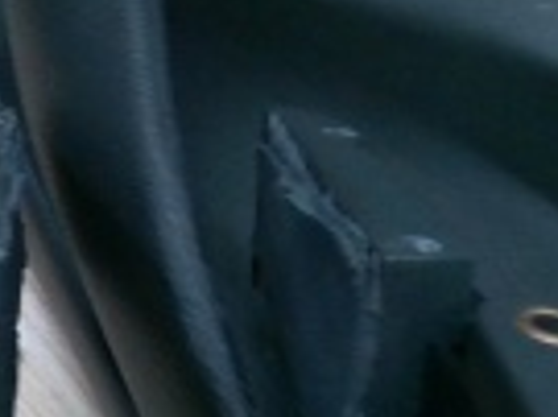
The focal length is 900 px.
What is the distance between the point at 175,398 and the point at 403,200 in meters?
0.031

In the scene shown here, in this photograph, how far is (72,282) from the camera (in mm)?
140

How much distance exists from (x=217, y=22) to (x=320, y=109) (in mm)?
23

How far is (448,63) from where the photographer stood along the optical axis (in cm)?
14.9

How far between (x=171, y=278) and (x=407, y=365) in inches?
0.99

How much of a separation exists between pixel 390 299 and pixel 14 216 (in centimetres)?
3.3

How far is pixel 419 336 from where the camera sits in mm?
78

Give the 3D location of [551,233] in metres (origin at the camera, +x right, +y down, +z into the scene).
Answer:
(0.036, 0.003, 0.135)

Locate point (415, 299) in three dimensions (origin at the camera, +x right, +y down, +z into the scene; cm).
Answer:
(1.0, 0.7, 7.7)

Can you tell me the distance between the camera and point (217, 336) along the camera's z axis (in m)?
0.092

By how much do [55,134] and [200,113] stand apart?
0.035m

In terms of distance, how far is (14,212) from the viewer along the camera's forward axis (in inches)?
3.15

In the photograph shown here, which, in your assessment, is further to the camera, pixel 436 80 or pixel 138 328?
pixel 436 80

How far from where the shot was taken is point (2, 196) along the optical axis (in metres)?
0.080

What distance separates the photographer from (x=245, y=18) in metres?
0.152

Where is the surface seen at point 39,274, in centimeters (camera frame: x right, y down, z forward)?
(-3.8, 1.1, 14.2)

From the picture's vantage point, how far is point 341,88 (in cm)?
15.0

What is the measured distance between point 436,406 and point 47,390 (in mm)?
78

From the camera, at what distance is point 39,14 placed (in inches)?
5.01
